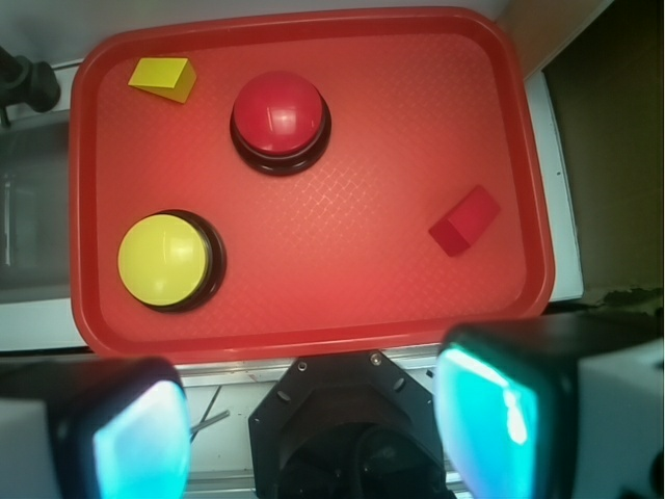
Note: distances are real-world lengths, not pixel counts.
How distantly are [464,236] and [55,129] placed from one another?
436 mm

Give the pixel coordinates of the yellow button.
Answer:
(164, 261)

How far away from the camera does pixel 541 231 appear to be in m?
0.32

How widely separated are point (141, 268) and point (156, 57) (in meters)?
0.23

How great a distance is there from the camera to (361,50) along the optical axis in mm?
345

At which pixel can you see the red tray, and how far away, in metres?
[313, 332], 0.316 metres

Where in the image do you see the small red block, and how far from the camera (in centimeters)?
(466, 220), 31.2 centimeters

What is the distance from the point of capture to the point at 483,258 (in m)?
0.33

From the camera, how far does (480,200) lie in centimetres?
31.7

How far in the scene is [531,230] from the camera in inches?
12.71

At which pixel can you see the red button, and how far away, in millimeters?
(278,114), 298 millimeters

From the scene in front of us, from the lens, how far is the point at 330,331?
0.32 meters

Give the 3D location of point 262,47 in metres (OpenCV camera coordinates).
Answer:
(-0.055, -0.213, 0.343)

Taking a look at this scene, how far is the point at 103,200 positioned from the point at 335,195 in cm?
22.7

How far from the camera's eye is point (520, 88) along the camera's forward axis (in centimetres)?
32.8

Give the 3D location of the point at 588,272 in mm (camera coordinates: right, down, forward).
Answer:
(288, 19, 344)

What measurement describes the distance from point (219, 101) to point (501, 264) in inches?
12.64

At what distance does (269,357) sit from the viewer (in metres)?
0.30
